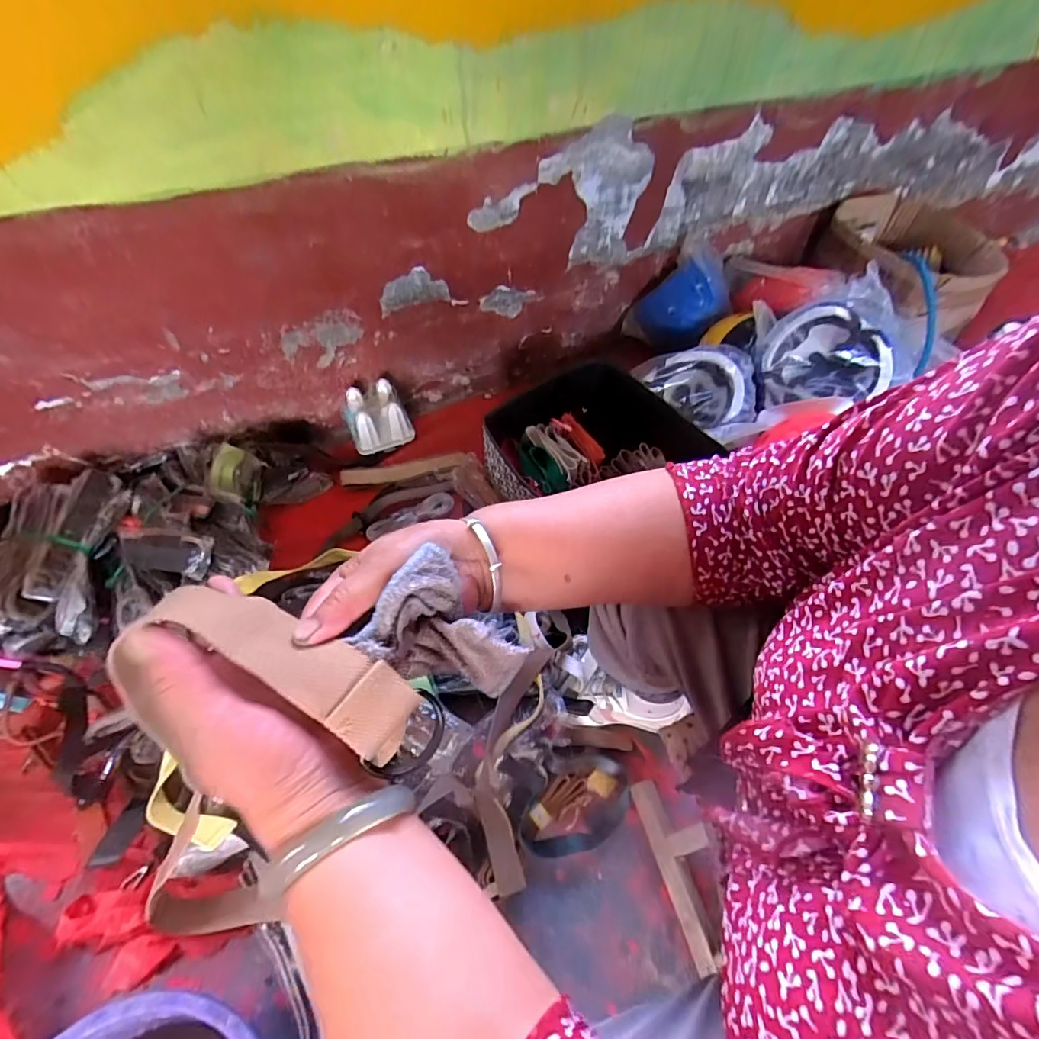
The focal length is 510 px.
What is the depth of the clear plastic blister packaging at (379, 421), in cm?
106.3
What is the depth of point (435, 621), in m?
0.255
